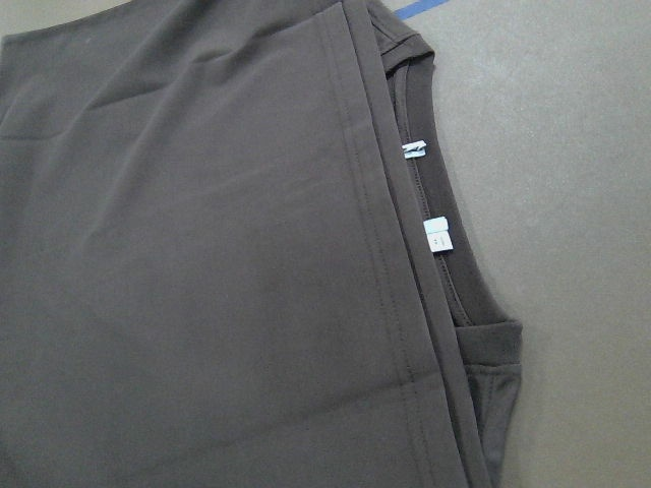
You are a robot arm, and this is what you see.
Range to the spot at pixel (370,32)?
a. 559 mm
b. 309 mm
b. 309 mm
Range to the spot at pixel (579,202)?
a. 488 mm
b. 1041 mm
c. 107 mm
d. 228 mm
d. 228 mm
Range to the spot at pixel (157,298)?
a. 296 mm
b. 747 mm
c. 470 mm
a. 296 mm
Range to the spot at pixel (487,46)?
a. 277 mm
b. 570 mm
a. 277 mm
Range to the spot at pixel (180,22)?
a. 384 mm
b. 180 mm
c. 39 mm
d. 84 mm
a. 384 mm
